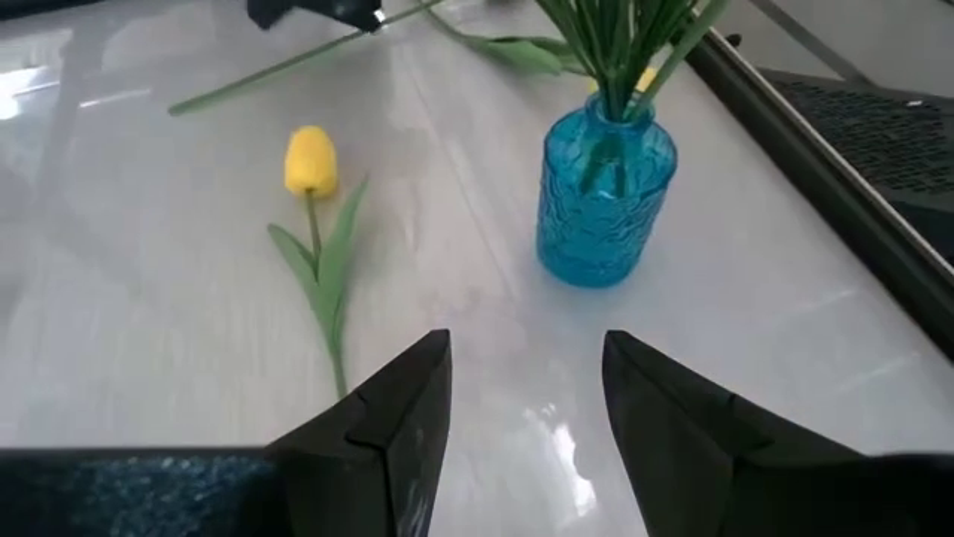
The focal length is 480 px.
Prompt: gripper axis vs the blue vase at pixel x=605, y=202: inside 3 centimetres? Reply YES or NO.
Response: NO

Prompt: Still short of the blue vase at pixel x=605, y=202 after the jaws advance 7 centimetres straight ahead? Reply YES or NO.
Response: YES

